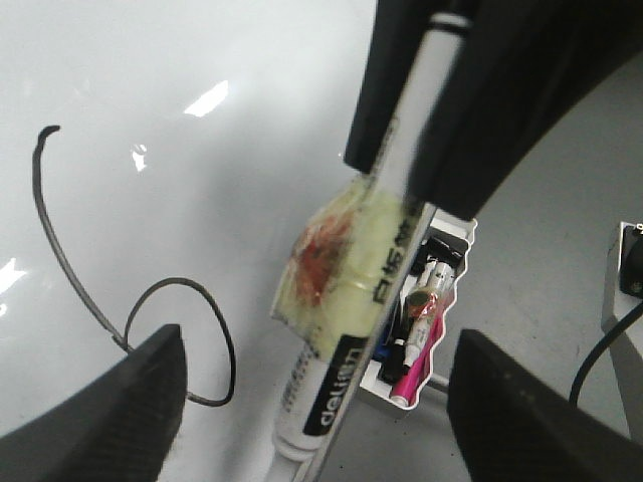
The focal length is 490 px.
In the wrist cam, what up/down offset separates the end effector's pointing axis from the red stain seen at <319, 263> in cm?

2.4 up

